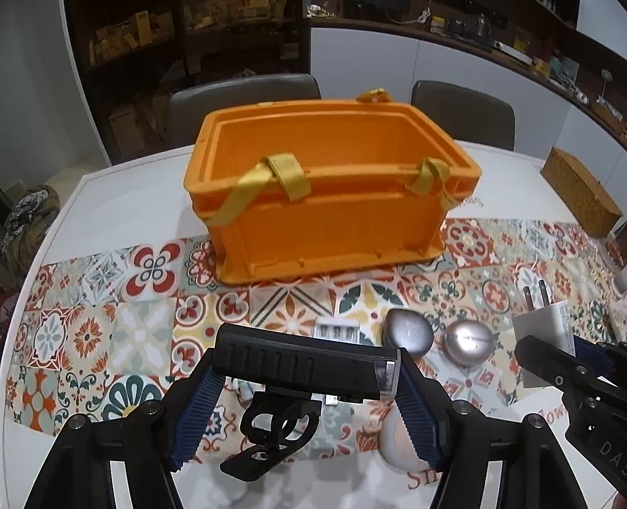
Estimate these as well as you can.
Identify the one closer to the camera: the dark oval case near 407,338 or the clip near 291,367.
the clip

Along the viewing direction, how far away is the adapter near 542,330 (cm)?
approximately 11.1 cm

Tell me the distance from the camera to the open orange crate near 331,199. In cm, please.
approximately 24.5 cm

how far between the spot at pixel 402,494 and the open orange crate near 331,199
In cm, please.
approximately 28.5 cm

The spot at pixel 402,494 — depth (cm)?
approximately 17.7 cm

